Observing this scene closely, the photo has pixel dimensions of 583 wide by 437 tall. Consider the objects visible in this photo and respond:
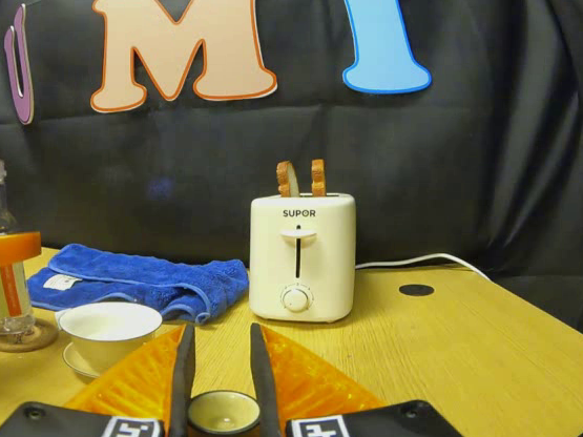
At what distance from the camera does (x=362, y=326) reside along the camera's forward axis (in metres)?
0.39

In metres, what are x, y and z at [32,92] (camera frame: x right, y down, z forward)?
(-0.567, -0.309, 0.525)

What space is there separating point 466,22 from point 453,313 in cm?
58.7

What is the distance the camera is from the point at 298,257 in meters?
0.37

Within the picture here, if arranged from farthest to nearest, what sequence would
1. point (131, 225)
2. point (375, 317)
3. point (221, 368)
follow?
point (131, 225)
point (375, 317)
point (221, 368)

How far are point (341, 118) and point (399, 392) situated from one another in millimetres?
482

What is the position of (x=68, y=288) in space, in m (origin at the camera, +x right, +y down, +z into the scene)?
(-0.315, 0.126, 0.398)

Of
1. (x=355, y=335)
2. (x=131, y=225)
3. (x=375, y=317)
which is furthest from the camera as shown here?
(x=131, y=225)

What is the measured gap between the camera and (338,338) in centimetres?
35.7

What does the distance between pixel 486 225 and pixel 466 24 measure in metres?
0.44

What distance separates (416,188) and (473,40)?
13.94 inches

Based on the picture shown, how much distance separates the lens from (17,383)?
0.604 feet

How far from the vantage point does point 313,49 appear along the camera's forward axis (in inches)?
21.03

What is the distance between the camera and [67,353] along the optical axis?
9.46 inches

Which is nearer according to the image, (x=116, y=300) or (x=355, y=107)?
(x=116, y=300)

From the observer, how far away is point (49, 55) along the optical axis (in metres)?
0.54

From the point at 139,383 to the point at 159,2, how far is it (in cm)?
73.8

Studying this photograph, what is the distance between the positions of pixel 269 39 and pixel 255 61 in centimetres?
5.8

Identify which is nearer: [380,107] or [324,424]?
[324,424]

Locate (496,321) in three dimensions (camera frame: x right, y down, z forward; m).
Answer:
(0.266, 0.153, 0.350)

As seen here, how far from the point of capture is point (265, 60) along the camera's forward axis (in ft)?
1.78

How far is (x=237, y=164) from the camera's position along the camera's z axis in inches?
23.22

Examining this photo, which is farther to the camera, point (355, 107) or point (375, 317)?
point (355, 107)
